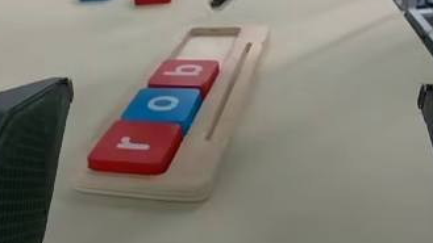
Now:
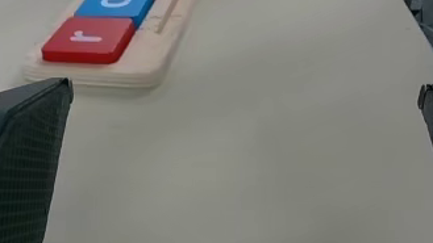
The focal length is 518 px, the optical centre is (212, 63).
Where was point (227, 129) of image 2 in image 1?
out of view
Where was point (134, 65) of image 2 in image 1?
[183, 175]
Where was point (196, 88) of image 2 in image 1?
[249, 203]
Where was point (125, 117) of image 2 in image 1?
[173, 236]
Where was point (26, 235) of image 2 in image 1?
on the gripper
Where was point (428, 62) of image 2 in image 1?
out of view
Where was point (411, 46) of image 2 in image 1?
out of view
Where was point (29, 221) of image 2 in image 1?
on the gripper
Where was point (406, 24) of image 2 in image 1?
out of view
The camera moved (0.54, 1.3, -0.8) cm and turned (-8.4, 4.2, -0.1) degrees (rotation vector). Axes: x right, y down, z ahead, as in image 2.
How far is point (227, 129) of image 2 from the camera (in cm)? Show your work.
Match in image 1: out of view, so can't triangulate
Estimated depth ≈ 17.3 cm
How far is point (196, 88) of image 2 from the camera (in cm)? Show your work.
Match in image 1: (249, 203)
Lens distortion: small
With the camera's turn undone = (249, 203) rotated by (8.4, -4.2, 0.1) degrees = (210, 124)
Shift in y = 124 - 88 = 36 px
Pixels from centre = 124 - 63 = 61 px
Depth = (focal length · move down - pixels from centre · move ahead) / shift = (518 · 1.3 - 61 · (-0.8)) / 36 = (673.4 - (-48.8)) / 36 = 722.2 / 36 = 20.1 cm
